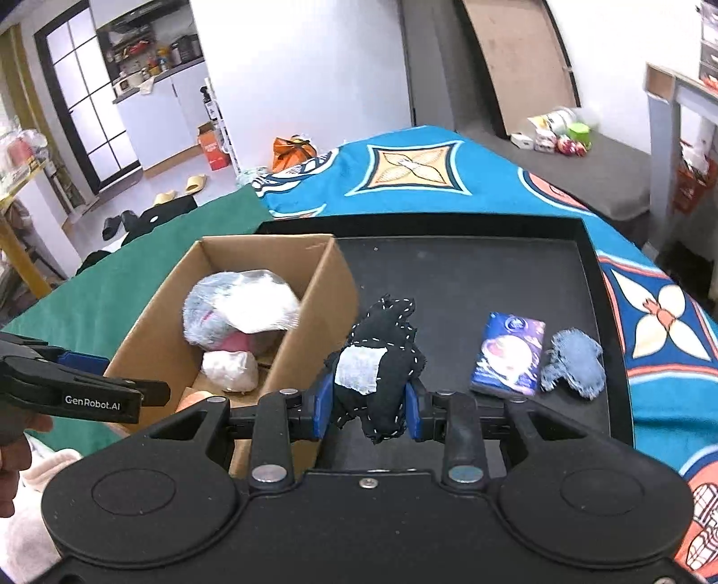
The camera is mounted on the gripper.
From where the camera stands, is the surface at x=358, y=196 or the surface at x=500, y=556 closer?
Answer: It looks like the surface at x=500, y=556 is nearer.
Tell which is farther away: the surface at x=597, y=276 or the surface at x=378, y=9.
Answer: The surface at x=378, y=9 is further away.
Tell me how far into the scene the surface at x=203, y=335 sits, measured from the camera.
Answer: 26.1 cm or so.
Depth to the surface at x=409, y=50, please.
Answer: The surface at x=409, y=50 sits about 130.4 cm away.
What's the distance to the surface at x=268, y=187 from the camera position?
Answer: Depth: 57.1 cm.
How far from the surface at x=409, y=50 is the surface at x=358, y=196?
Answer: Close to 133.6 cm.
